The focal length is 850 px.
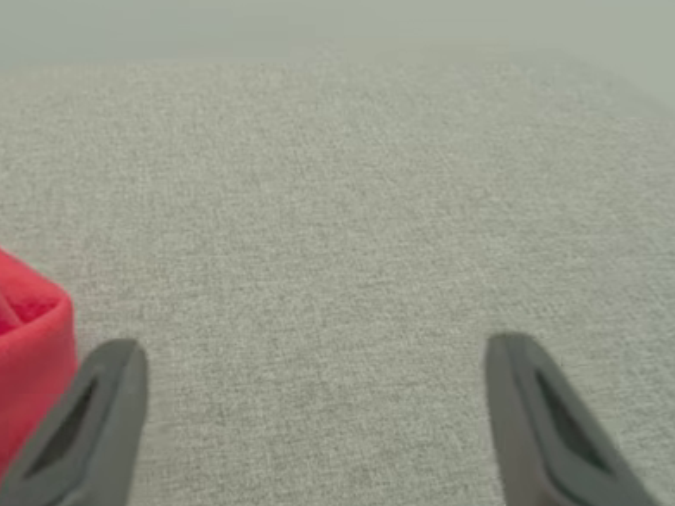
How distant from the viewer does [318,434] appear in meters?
0.243

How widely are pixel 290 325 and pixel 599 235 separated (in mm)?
136

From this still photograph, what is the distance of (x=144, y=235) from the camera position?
1.040 feet

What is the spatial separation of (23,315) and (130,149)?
18.1cm

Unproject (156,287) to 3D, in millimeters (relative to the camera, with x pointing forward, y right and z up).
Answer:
(290, -63, -12)

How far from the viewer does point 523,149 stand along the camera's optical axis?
0.403 meters

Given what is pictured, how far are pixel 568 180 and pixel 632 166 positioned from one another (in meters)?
0.041

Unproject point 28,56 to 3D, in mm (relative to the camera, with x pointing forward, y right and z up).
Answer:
(790, -291, 185)

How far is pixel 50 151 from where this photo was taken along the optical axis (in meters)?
0.370

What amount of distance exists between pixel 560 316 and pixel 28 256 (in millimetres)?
188

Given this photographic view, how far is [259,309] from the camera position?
28.5 centimetres

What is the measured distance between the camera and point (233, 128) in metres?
0.399

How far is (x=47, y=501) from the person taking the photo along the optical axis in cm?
7.9

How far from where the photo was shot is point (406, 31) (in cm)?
86.4

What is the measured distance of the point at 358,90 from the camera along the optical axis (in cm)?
45.2

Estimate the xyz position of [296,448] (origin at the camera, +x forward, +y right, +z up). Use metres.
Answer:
(0.238, -0.012, -0.056)
